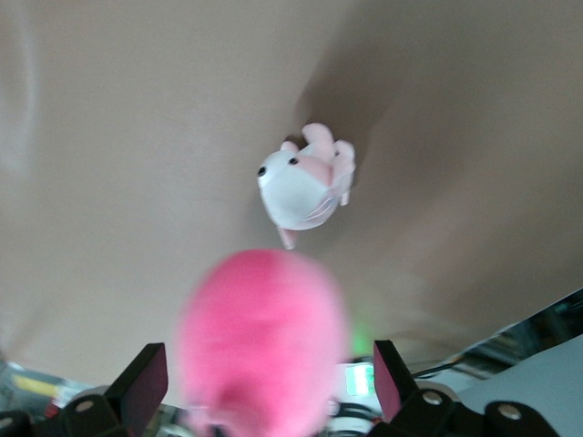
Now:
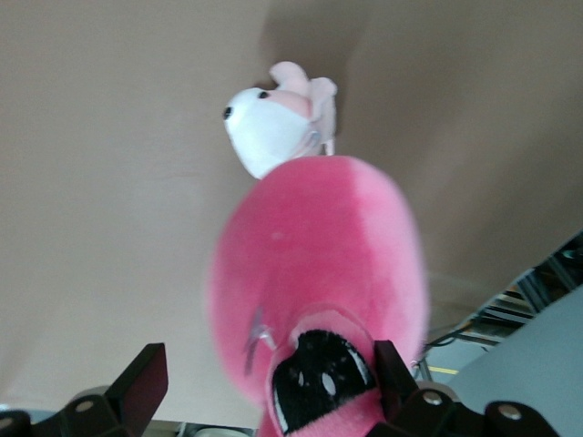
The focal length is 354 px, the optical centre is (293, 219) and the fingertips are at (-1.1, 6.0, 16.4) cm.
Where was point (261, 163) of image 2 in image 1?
[283, 216]
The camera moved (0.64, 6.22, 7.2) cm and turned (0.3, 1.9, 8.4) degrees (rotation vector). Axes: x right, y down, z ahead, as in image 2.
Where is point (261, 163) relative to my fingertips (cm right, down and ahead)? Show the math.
In image 1: (283, 216)
Lens distortion: small
With the camera's turn undone = (283, 216) rotated by (-0.3, -1.9, -8.4) degrees = (271, 220)
Shift in y = 220 - 163 = 57 px
Pixels from centre = 220 - 219 = 1 px
Depth = (focal length * move down - pixels from centre * move ahead) / shift = (354 * 6.22 - 1 * 7.2) / 57 = (2201.88 - 7.2) / 57 = 2194.68 / 57 = 38.5 cm
Right of the camera = (x - centre x) * depth / focal length = (261 - 293) * 38.5 / 354 = -3.5 cm
Down from the camera = (y - centre y) * depth / focal length = (163 - 219) * 38.5 / 354 = -6.1 cm
Offset = (right, down, depth) - fingertips = (-3.5, -6.1, 38.5) - (-1.1, 6.0, 16.4) = (-2.4, -12.1, 22.1) cm
Between the fingers? no
